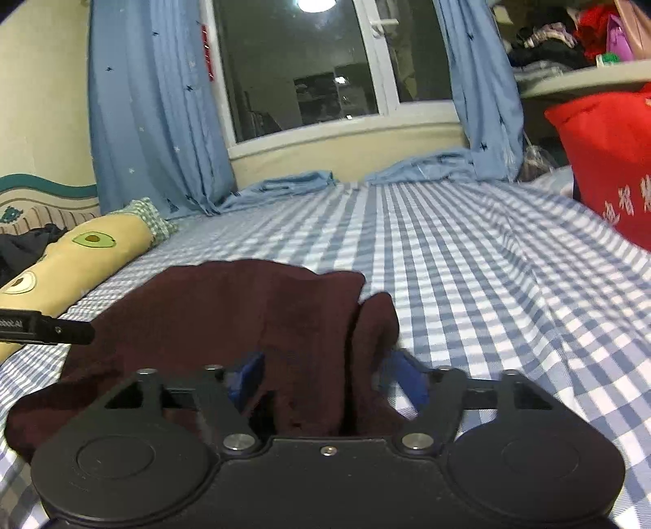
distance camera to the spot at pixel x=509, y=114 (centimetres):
84.1
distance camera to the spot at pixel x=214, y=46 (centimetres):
118.8
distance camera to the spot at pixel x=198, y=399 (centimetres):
6.9
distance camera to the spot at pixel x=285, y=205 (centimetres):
110.1
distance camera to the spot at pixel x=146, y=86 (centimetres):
112.5
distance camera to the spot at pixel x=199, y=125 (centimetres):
116.5
